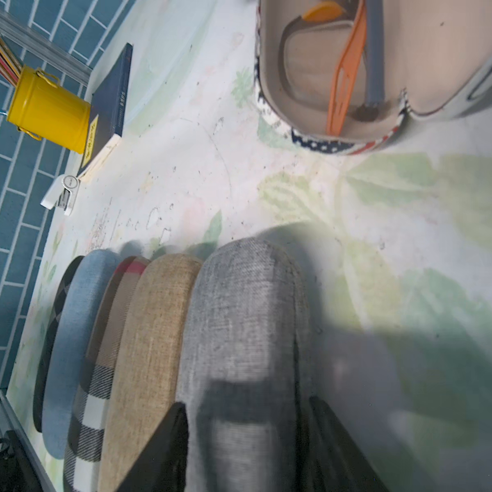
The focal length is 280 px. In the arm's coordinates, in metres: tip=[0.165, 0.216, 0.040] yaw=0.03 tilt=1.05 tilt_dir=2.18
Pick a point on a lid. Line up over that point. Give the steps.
Lid: pixel (465, 39)
Going straight down, the gripper lands at: (247, 412)
Error right in the picture ≈ 0.080 m
Error up in the picture ≈ 0.101 m
Picture right, in the arm's axes = (cos(yaw), sin(yaw)) = (cos(0.03), sin(0.03)) = (1.000, 0.030)
Picture up, in the arm's axes = (-sin(yaw), cos(yaw)) = (-0.030, 1.000)
Move = error right × picture right + error up × picture up = 0.080 × (1.000, 0.030) + 0.101 × (-0.030, 1.000) = (0.077, 0.103) m
New position = tip + move = (0.165, 0.216) + (0.077, 0.103) = (0.242, 0.319) m
Distance to move = √(0.077² + 0.103²) = 0.129 m
Lined up already (within 0.02 m)? 0.129 ≥ 0.02, so no
